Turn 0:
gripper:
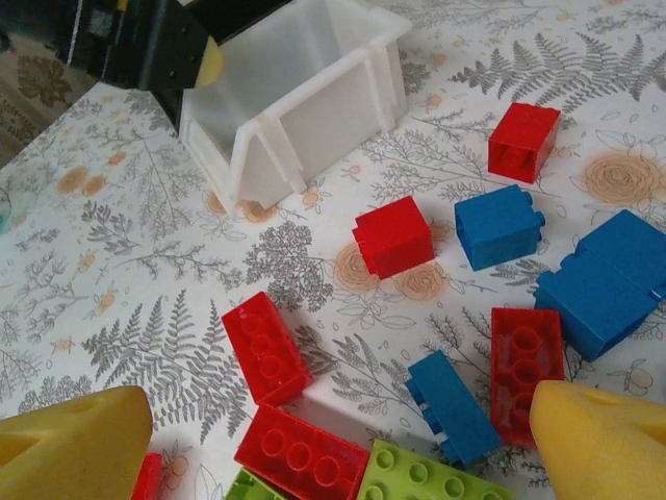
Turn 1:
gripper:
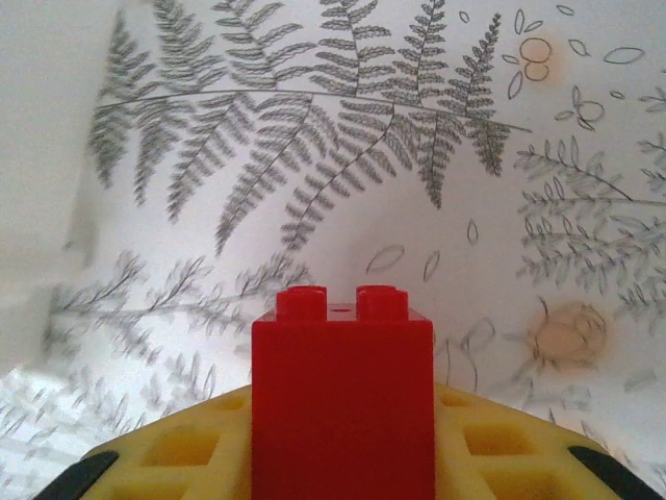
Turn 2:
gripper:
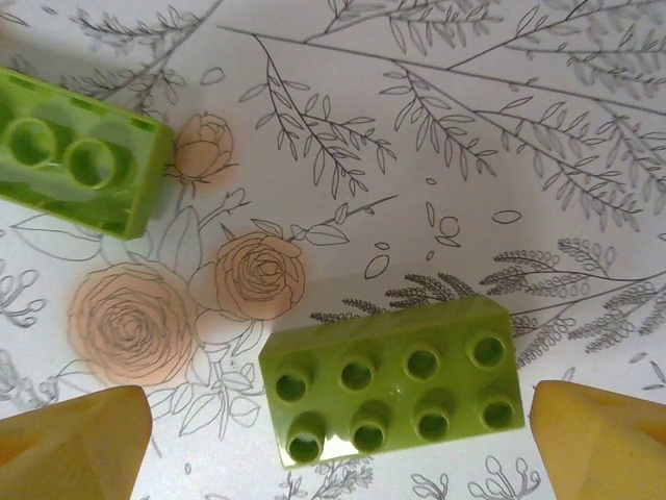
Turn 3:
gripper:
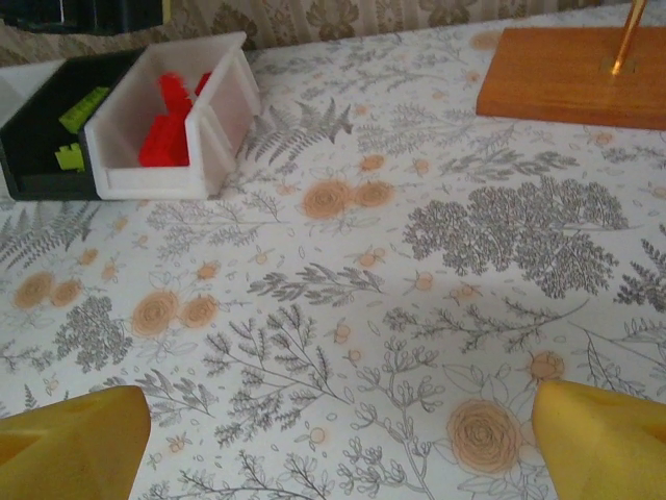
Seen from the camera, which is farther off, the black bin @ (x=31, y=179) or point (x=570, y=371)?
the black bin @ (x=31, y=179)
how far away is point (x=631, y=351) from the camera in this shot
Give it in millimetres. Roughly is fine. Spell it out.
two hundred thirty-five millimetres
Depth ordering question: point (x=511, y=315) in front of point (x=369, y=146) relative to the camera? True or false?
true
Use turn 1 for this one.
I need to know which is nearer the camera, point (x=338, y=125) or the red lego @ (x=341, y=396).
the red lego @ (x=341, y=396)
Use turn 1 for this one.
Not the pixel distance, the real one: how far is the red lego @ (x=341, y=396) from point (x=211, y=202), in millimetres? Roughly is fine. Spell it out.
eighty millimetres
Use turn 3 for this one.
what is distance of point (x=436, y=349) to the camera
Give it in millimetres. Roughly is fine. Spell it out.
two hundred sixty-two millimetres
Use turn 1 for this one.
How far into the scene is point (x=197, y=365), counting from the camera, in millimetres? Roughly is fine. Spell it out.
one hundred twenty-four millimetres
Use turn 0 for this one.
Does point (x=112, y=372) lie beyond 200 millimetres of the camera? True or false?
true
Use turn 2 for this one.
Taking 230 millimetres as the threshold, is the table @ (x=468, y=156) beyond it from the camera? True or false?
false
